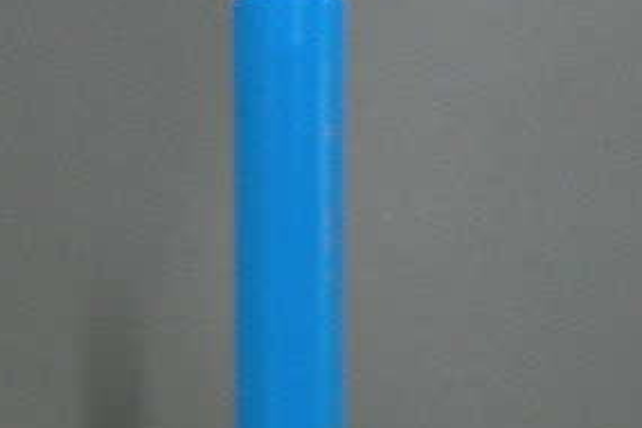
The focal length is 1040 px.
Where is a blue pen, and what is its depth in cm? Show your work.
Position in the image: (284, 1)
Endpoints: (238, 366), (342, 365)
Size in pixels = sqrt((342 - 238)**2 + (366 - 365)**2) = 104 px
Actual size ~ 1.3 cm
Depth = focal length * actual size / size in pixels = 1040 * 1.3 / 104 = 13.0 cm
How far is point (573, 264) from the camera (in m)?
0.280
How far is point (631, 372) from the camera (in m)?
0.281
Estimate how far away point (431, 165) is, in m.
0.280
